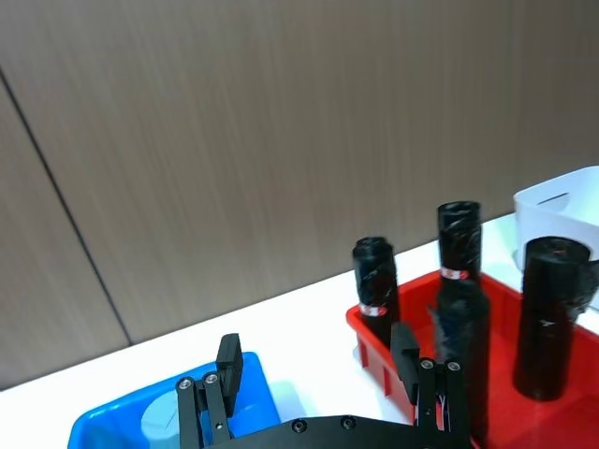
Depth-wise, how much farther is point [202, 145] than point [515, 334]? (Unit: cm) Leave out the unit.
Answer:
7.1
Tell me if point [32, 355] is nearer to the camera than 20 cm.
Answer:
No.
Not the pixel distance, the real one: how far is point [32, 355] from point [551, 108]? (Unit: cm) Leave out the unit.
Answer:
92.3
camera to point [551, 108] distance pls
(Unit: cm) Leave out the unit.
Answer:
66.5
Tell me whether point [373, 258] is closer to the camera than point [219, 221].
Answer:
Yes.
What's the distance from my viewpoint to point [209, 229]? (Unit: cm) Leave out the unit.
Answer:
52.3
